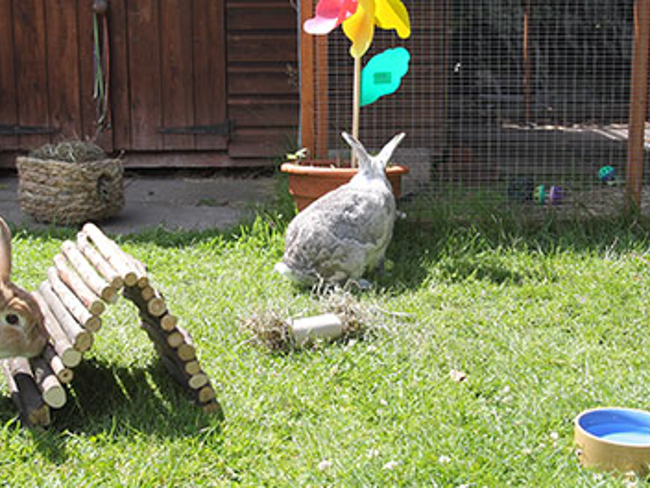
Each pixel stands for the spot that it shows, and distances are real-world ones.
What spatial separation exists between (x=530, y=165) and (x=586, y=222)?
2508 mm

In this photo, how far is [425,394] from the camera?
3396mm

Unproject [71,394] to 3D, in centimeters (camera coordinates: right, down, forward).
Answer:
(-82, 49, 330)

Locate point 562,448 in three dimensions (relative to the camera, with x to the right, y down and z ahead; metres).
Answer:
(0.71, 0.61, 2.96)

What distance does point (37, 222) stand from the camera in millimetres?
6077

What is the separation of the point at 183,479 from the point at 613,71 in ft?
29.1

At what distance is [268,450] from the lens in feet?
9.96

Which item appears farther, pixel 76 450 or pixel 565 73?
pixel 565 73

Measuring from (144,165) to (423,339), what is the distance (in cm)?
459

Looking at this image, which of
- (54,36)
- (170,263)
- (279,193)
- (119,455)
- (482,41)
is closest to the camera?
(119,455)

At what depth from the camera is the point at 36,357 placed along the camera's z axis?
10.3 ft

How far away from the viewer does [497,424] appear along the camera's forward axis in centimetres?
315

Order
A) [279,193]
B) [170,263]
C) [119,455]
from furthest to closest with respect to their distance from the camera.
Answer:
[279,193] → [170,263] → [119,455]

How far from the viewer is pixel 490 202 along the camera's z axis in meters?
5.77

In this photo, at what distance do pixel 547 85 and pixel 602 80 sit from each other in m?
0.63

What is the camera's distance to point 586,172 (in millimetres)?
7542

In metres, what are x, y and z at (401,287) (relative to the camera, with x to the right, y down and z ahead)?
(0.36, 0.20, 4.65)

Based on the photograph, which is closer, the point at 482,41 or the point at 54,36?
the point at 54,36

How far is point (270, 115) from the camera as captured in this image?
25.6 ft

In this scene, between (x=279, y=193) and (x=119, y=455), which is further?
(x=279, y=193)

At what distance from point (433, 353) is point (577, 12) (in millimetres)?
8424

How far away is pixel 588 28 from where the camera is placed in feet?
36.1

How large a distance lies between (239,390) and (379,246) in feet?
4.67
